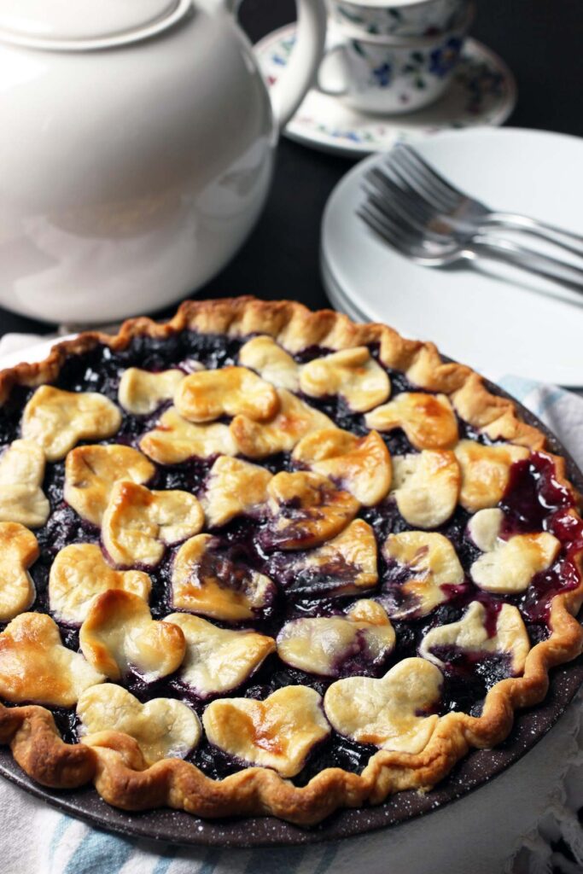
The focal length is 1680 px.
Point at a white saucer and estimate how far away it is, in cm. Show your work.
Position in the image: (380, 132)
Opposite edges: (267, 82), (514, 101)
Size in pixels = sqrt((514 - 267)^2 + (101 - 82)^2) = 248 px
Physical size: about 14.3 cm
Distance from the camera = focal length * physical size / size in pixels = 1680 * 14.3 / 248 = 96.9 cm
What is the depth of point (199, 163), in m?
0.737
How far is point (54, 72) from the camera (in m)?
0.707
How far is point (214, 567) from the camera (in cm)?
63.3
